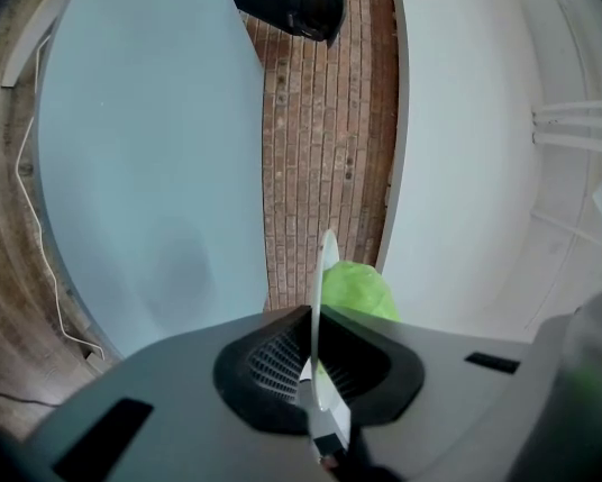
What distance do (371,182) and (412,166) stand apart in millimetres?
221

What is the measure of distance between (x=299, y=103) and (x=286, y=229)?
0.629 m

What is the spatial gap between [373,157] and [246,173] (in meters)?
0.610

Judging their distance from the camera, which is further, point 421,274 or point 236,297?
point 421,274

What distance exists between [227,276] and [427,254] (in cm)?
100.5

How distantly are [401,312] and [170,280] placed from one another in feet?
4.227

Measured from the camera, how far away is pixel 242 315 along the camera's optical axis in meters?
0.559

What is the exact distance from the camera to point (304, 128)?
0.682m

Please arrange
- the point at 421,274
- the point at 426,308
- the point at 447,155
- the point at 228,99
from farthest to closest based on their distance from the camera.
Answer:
the point at 426,308, the point at 421,274, the point at 447,155, the point at 228,99

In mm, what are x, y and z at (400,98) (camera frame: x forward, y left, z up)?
(552, -461, 664)

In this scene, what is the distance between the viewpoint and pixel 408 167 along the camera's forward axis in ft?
2.081

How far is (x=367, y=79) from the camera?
0.563 m

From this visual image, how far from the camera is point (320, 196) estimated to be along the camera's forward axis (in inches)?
32.44

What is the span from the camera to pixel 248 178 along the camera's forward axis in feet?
1.940

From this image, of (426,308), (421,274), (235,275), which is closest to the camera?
(235,275)

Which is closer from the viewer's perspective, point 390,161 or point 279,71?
point 279,71

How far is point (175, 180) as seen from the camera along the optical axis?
22.4 cm

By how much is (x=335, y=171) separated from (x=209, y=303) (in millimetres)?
740

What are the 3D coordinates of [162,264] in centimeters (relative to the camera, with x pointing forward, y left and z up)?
(20.8, 19.8, -3.7)

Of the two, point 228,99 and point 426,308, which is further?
point 426,308

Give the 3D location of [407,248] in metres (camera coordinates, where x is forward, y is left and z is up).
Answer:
(0.813, -0.569, -0.051)

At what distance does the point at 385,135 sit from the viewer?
684 mm

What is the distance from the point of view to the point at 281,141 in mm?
706
